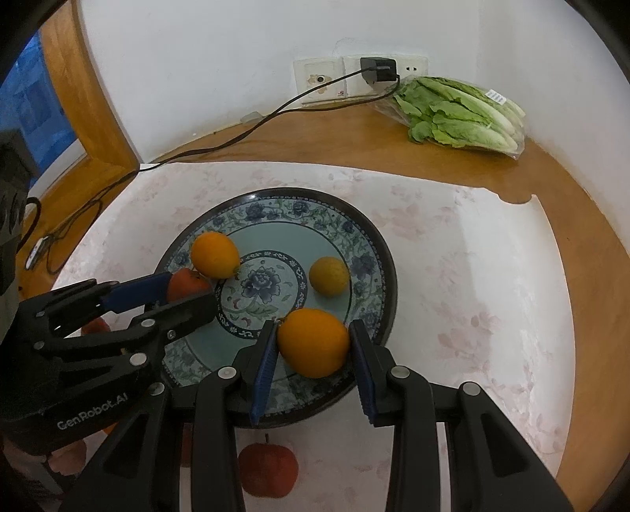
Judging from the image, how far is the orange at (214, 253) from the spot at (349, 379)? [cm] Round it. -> approximately 11 cm
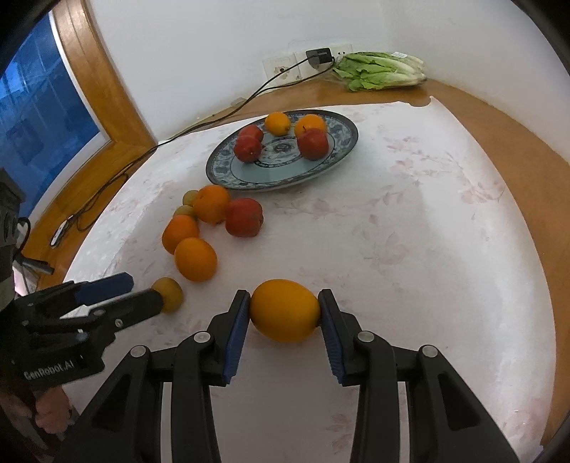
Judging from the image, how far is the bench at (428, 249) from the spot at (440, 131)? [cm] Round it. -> approximately 19 cm
